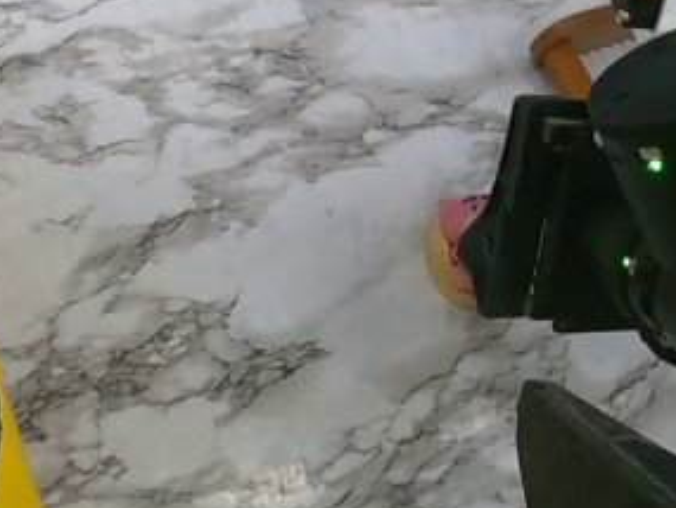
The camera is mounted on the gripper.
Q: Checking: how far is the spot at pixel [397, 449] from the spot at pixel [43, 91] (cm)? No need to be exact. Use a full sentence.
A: Going straight from the spot at pixel [397, 449] to the spot at pixel [43, 91] covers 27 cm.
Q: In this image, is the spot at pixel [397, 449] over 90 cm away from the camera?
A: Nope
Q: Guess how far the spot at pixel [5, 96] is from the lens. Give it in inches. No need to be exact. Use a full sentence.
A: The range from the camera to the spot at pixel [5, 96] is 20 in.
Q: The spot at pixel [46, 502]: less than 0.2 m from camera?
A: Nope
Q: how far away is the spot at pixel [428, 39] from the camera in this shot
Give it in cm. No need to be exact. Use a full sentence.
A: In this image, the depth of the spot at pixel [428, 39] is roughly 60 cm.
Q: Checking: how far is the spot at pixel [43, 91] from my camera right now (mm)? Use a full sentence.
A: The spot at pixel [43, 91] sits 509 mm from the camera.
